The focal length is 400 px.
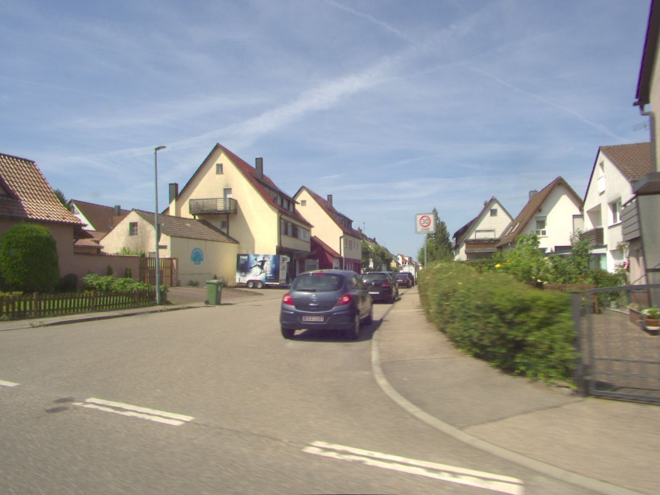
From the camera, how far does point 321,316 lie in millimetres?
8345

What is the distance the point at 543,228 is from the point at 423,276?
28.4 m

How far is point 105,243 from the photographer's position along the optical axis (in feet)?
99.4

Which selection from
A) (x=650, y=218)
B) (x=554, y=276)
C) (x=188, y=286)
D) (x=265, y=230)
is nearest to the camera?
(x=650, y=218)

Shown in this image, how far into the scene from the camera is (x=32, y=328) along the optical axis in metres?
10.8

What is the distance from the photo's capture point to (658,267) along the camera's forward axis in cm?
860

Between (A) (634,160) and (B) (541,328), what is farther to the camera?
(A) (634,160)

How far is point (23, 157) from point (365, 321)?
68.1 ft

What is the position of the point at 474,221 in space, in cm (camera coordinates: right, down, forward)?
(1742, -303, 4803)

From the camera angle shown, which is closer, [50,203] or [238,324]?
[238,324]

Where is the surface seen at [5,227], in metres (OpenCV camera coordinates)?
(-13.57, -0.81, 17.58)

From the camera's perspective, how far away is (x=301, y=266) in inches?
1680

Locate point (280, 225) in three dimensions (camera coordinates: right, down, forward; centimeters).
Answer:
(-431, -184, 3576)

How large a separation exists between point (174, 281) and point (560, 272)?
73.4 feet

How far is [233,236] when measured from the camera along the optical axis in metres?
35.8

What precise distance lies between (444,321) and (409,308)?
7.24 metres

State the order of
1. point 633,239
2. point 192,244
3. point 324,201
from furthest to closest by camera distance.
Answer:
point 324,201 > point 192,244 > point 633,239

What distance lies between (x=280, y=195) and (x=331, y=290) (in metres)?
32.0

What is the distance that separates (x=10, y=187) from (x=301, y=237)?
89.2ft

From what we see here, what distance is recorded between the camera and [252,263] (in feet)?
107

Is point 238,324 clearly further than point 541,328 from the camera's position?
Yes

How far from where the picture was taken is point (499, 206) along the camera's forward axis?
4465 centimetres

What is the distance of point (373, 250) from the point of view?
73919mm
